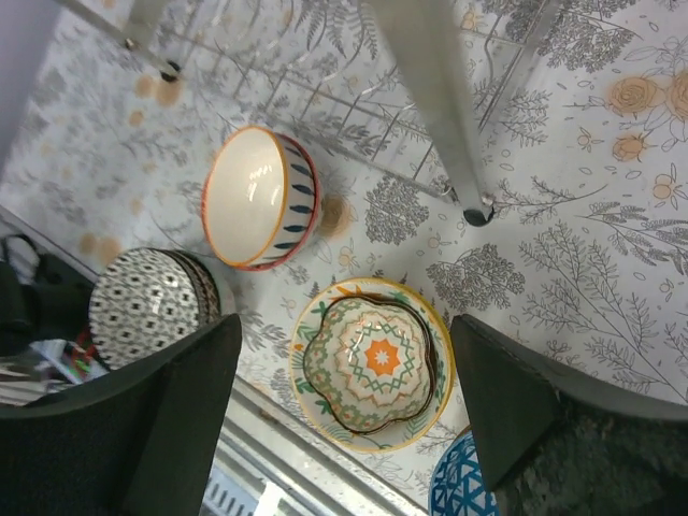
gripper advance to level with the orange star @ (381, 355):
0.075m
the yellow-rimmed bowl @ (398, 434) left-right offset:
right by 0.035m
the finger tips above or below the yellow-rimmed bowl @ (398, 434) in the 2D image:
above
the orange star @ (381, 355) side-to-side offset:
right by 0.026m
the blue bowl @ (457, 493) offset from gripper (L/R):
right by 0.067m
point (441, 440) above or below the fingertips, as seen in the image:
below
